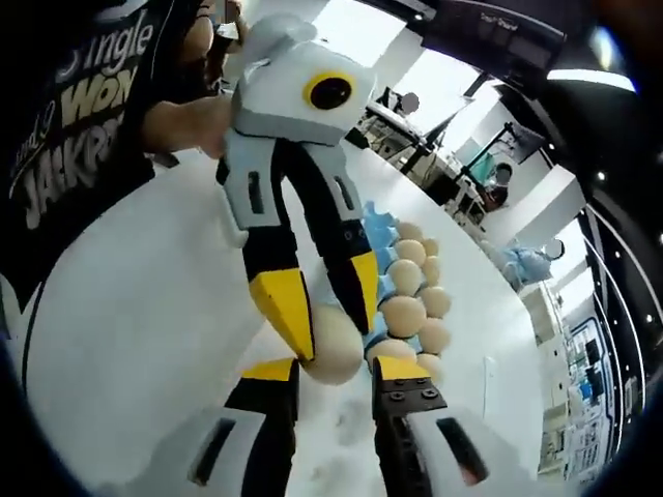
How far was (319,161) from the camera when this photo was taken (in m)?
0.132

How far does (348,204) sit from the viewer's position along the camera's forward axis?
0.139 metres

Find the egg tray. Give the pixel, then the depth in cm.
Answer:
(373, 231), 27.7 cm

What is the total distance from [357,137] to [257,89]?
1.753 feet

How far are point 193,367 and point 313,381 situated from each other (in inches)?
3.44

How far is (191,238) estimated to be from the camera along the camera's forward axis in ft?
0.561

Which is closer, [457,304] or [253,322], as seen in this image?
[253,322]

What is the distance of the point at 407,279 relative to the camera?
0.216m

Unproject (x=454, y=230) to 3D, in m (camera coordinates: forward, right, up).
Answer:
(0.581, 0.356, 0.077)

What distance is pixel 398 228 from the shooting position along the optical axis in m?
0.295

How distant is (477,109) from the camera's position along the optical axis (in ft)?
9.347

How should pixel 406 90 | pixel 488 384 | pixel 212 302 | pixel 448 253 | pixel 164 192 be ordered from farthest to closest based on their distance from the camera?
pixel 406 90, pixel 448 253, pixel 488 384, pixel 164 192, pixel 212 302

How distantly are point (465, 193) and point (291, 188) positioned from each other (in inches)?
87.31

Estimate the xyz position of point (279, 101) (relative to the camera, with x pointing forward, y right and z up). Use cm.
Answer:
(8.7, -2.8, 7.8)

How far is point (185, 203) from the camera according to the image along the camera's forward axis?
187 millimetres

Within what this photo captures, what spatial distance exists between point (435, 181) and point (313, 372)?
2405 mm

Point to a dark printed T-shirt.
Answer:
(74, 146)

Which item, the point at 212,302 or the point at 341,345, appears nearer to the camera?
the point at 341,345

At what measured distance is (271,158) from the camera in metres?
0.109
